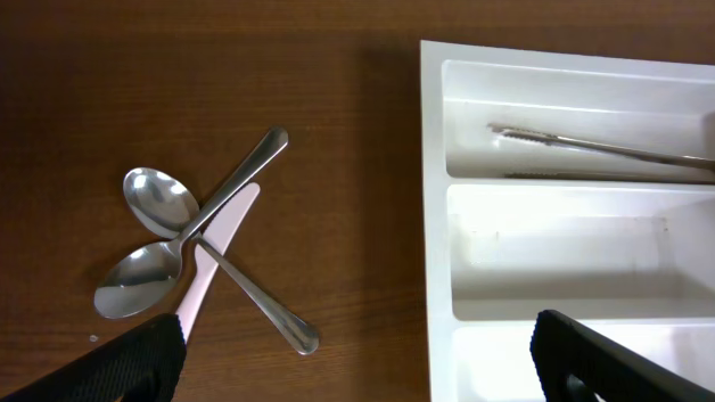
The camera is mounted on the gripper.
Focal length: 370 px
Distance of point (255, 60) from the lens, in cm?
~33.2 cm
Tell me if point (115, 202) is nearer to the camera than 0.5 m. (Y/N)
Y
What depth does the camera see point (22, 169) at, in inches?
~11.5 in
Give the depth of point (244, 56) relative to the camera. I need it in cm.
~33.2 cm
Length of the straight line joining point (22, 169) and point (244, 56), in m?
~0.198 m
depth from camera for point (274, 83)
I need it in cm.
~32.9 cm
